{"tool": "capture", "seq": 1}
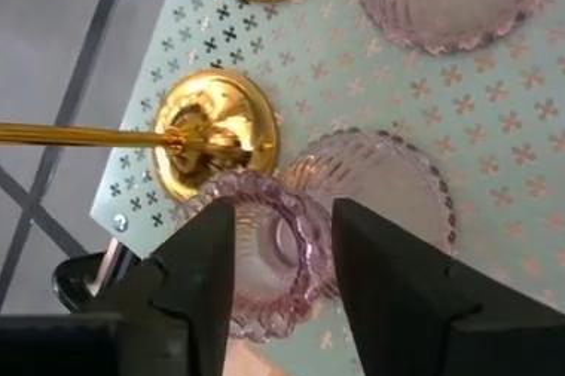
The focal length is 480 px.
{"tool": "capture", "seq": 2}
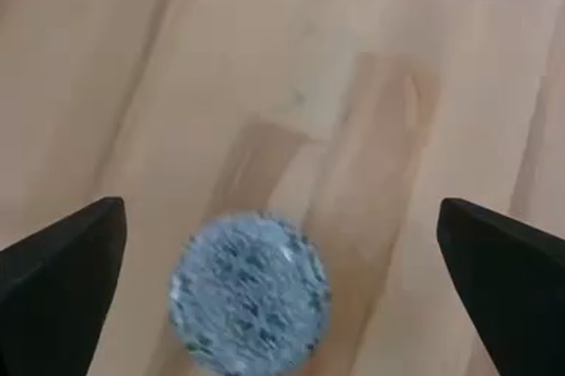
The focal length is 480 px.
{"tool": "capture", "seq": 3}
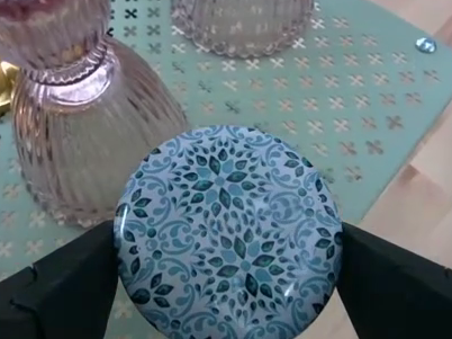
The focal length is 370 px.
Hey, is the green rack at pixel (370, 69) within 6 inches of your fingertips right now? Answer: yes
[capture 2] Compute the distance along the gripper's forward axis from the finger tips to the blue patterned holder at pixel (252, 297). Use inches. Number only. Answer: 2.1
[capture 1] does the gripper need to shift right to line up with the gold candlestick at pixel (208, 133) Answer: no
